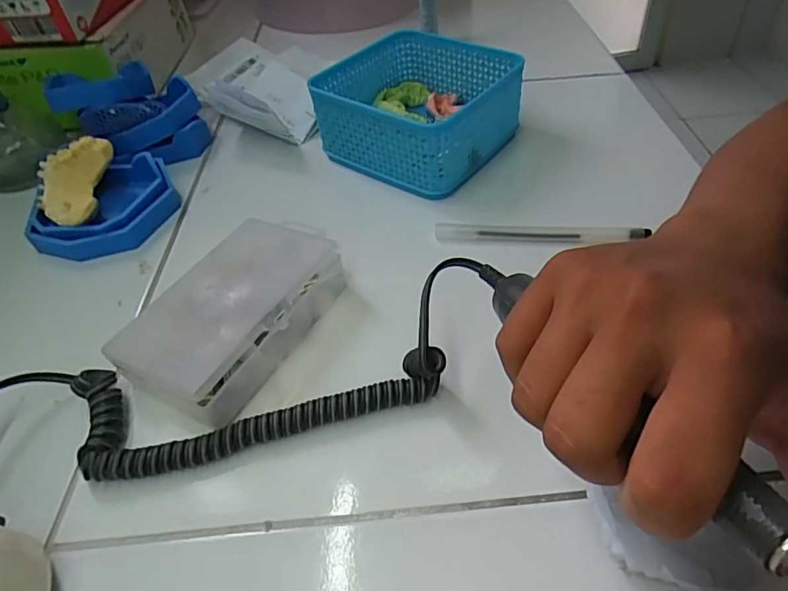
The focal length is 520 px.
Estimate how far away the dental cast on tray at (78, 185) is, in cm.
35.7
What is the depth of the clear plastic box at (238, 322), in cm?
29.3
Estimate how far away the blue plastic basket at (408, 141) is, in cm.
42.2
